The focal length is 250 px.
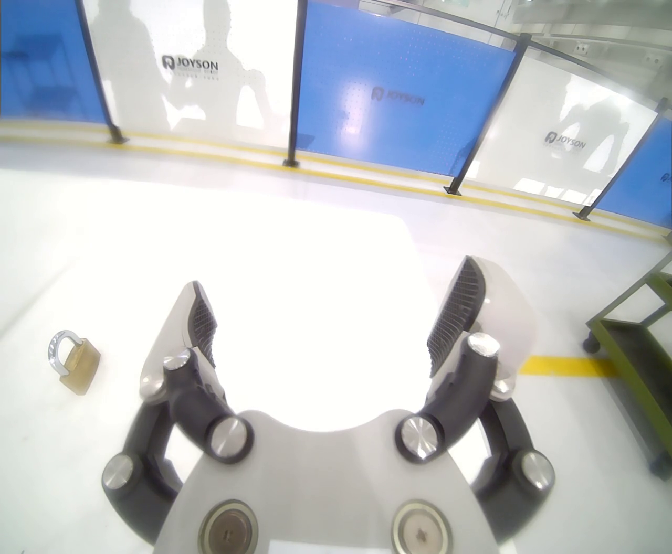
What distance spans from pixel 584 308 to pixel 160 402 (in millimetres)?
2047

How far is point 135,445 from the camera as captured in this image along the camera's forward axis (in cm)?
7.0

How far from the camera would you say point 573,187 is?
7.256 feet

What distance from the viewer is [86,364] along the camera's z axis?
0.770ft

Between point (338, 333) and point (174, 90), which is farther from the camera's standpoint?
point (174, 90)

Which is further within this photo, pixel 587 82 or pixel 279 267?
pixel 587 82

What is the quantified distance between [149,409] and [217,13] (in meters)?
2.27

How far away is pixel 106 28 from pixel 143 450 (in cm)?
262.9

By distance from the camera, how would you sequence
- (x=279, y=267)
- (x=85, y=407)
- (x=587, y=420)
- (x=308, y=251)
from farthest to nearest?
(x=587, y=420)
(x=308, y=251)
(x=279, y=267)
(x=85, y=407)

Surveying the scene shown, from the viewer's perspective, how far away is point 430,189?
222.4 cm

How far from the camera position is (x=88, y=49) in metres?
1.57

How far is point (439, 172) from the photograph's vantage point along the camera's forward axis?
7.187ft

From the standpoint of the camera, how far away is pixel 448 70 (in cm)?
166.7

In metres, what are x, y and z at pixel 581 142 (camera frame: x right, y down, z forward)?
(2.111, -1.051, 1.927)

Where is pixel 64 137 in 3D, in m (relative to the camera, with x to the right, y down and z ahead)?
(-2.156, -1.068, 1.882)

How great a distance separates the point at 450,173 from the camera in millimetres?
2192

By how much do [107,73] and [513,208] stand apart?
346.3 centimetres

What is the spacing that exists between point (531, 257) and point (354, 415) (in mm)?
2023

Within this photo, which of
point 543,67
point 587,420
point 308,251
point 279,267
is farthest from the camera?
point 543,67

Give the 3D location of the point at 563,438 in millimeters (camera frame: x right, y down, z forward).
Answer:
(868, 631, 852)

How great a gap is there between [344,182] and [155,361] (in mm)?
2118

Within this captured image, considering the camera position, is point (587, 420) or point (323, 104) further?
point (323, 104)

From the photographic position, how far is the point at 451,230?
71.45 inches
